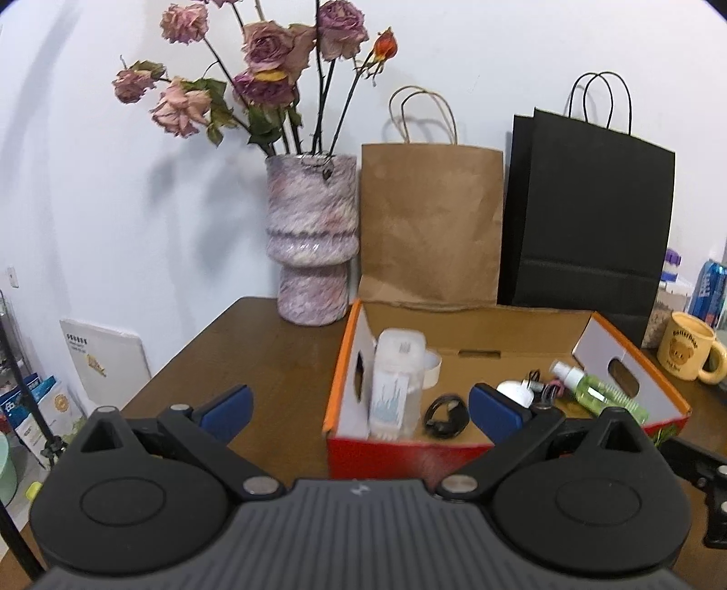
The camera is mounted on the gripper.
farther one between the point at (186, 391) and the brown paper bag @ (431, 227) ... brown paper bag @ (431, 227)
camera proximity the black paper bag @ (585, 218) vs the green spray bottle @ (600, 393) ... green spray bottle
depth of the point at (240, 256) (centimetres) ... 59.0
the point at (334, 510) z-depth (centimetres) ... 5.2
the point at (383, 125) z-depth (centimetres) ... 46.7
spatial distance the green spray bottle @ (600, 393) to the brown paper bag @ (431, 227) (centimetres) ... 30.2
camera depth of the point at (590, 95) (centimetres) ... 38.1
